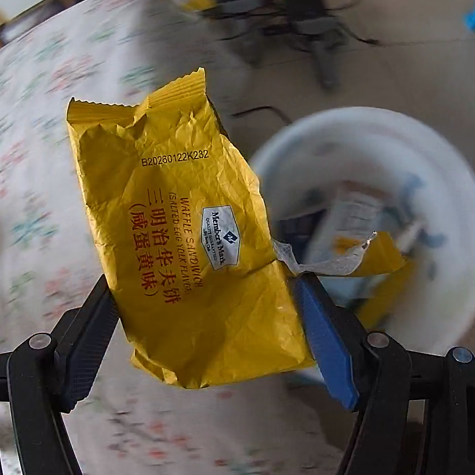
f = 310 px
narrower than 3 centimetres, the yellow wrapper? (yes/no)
No
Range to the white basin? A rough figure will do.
Somewhere near 18 centimetres.
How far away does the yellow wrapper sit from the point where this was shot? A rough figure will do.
Somewhere near 10 centimetres.
